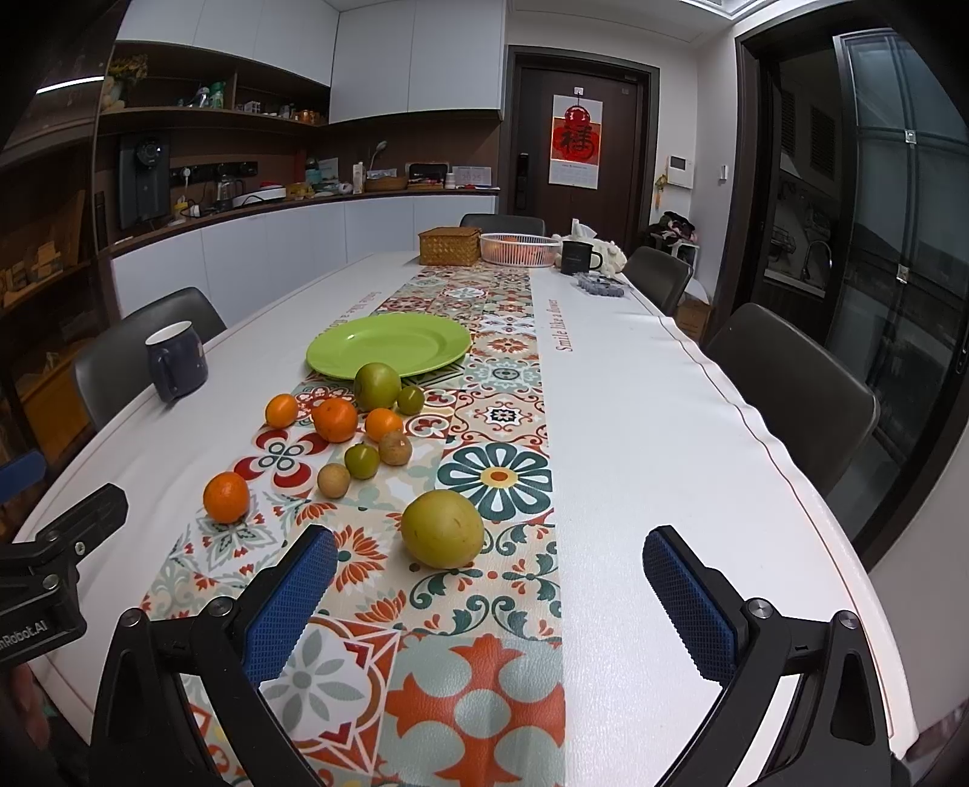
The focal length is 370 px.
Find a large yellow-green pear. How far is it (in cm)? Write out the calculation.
Position in the image: (443, 528)
Opposite edges: (400, 529), (484, 529)
Apparent size = 484 - 400 = 84 px
Actual size ≈ 4.9 cm
Distance = focal length × actual size / apparent size = 370 × 4.9 / 84 = 21.6 cm
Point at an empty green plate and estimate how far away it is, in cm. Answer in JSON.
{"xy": [389, 345], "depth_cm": 49.6}
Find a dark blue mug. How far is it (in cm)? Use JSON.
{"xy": [176, 360], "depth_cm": 35.1}
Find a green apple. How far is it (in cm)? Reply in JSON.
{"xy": [377, 386], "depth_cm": 34.1}
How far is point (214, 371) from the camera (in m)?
0.440
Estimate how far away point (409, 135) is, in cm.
180.5
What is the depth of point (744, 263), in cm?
151.5
